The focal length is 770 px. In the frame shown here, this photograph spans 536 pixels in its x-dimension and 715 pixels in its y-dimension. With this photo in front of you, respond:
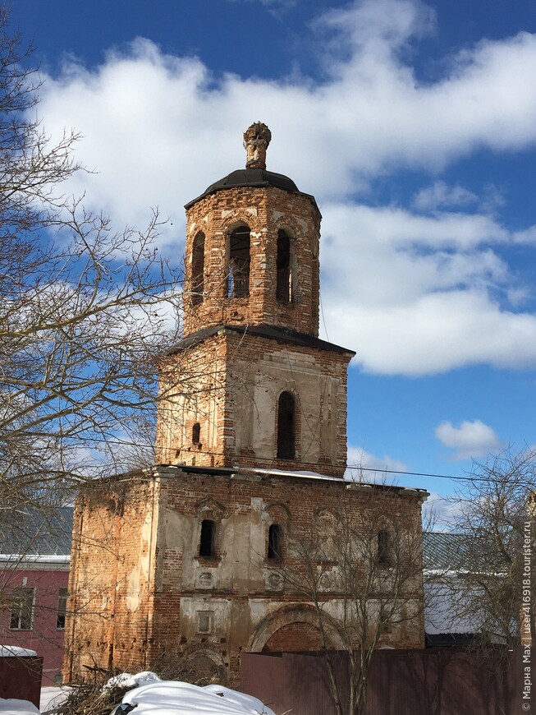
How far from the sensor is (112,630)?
54.9 feet

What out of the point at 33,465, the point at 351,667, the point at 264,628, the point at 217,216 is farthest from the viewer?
the point at 217,216

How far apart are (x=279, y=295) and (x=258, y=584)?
297 inches

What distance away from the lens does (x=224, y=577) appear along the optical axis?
650 inches

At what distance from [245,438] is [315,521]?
2565 millimetres

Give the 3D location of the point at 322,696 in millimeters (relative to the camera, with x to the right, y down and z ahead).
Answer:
(1006, 6193, 14008)

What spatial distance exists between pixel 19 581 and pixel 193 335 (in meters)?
15.6

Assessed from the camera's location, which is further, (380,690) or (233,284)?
(233,284)

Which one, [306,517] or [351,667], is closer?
[351,667]

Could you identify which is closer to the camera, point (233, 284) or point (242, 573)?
point (242, 573)

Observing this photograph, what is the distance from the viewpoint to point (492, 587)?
14.4m

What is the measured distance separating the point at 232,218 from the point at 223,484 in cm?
720

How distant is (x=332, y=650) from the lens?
16625mm

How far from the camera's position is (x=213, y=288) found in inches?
322

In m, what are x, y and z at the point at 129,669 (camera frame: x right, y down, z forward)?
(-2.77, 6.22, 15.28)

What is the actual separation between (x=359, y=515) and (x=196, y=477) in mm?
4393

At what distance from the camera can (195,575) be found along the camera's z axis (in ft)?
53.1

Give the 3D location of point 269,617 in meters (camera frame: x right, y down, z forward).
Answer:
(0.04, 5.71, 16.83)

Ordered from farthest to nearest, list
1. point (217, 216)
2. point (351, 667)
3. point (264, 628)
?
point (217, 216), point (264, 628), point (351, 667)

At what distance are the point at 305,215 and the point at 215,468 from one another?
24.6 ft

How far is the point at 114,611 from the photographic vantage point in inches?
665

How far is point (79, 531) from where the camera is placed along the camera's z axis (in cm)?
1791

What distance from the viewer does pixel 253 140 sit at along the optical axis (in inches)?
857
